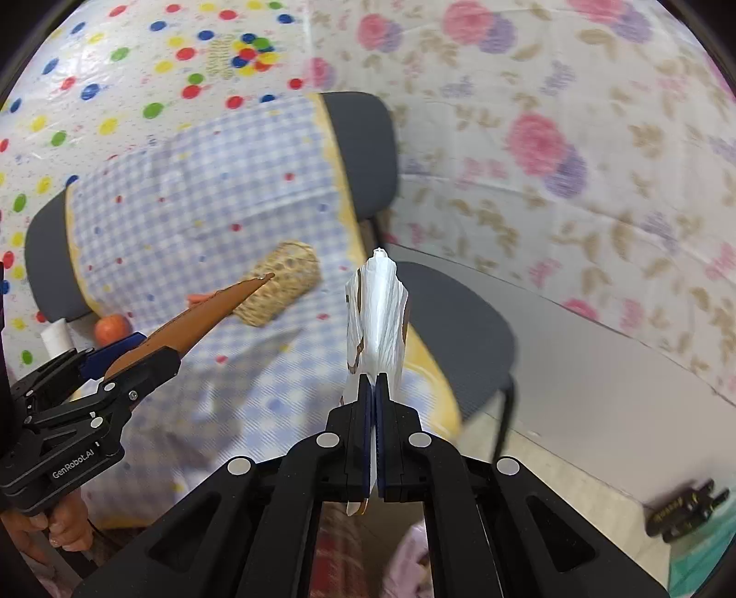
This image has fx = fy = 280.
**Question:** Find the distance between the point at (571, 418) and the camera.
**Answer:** about 0.500 metres

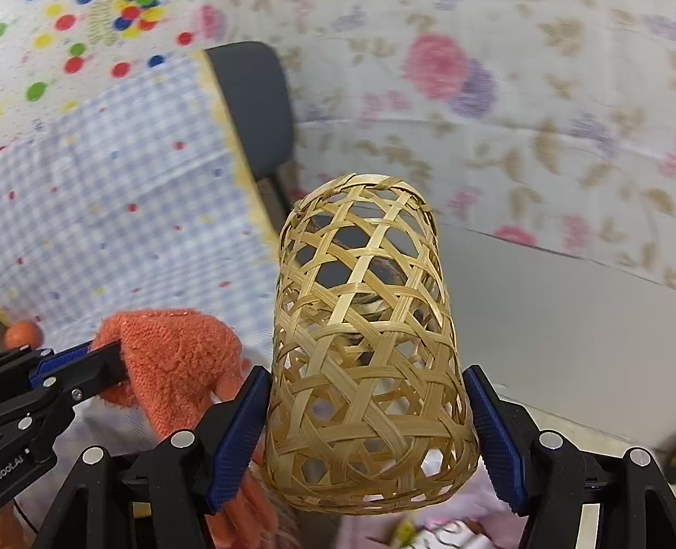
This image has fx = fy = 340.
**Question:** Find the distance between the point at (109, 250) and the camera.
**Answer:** about 0.489 metres

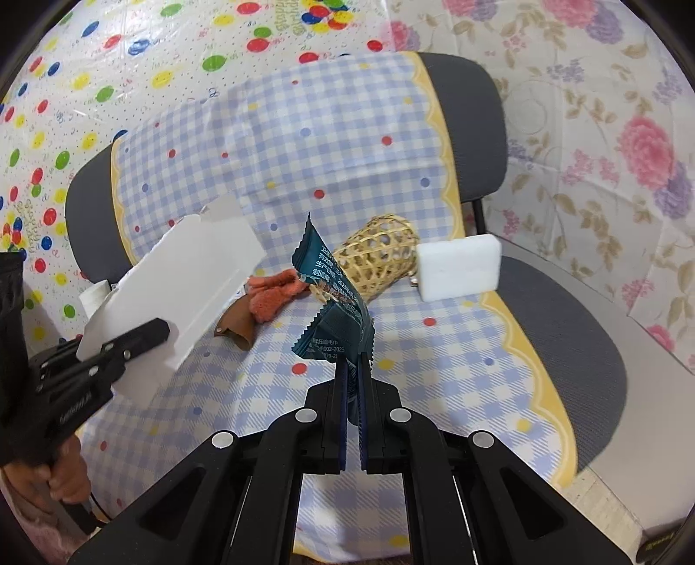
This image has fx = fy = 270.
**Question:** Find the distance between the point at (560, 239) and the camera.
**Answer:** about 0.384 metres

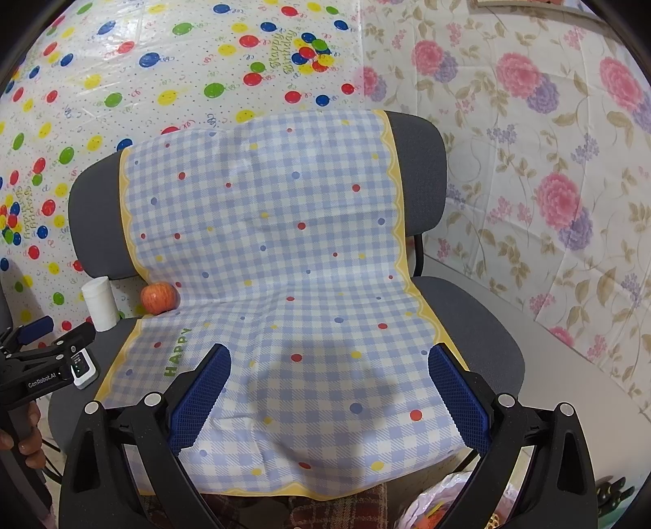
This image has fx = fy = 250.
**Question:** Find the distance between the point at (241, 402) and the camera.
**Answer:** about 0.266 metres

